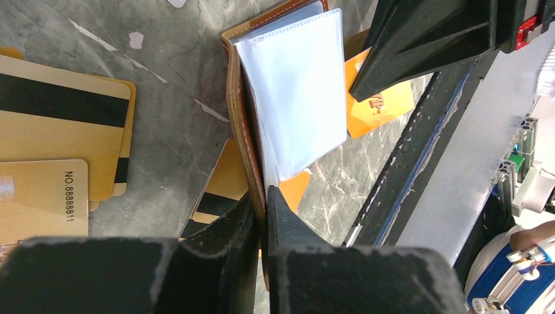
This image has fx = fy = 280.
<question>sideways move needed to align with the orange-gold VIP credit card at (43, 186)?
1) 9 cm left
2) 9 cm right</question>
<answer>1</answer>
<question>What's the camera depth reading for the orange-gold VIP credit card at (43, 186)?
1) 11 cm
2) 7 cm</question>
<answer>1</answer>
